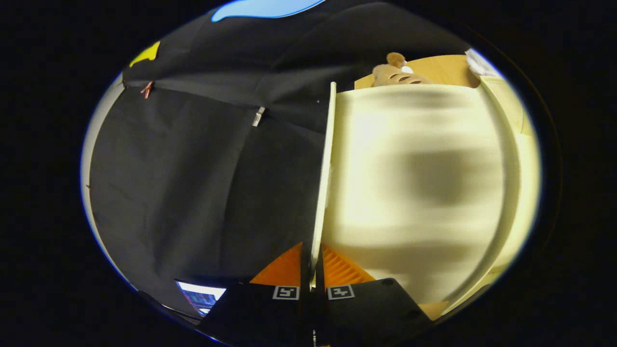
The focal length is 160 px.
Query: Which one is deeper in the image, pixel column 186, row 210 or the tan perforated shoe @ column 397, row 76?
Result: pixel column 186, row 210
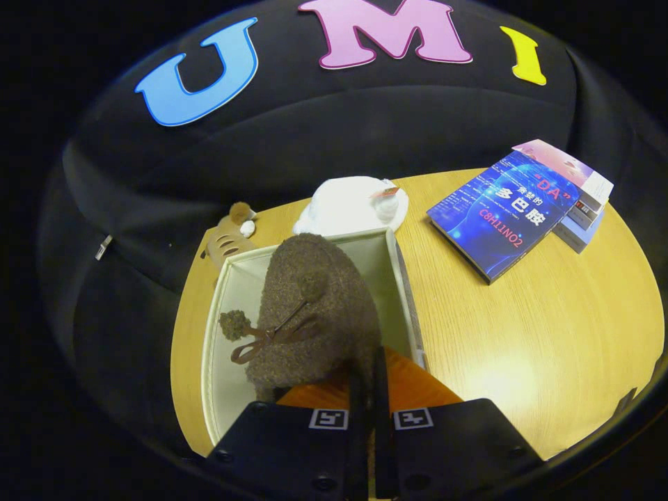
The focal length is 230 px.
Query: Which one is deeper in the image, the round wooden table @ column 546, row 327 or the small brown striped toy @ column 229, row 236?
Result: the small brown striped toy
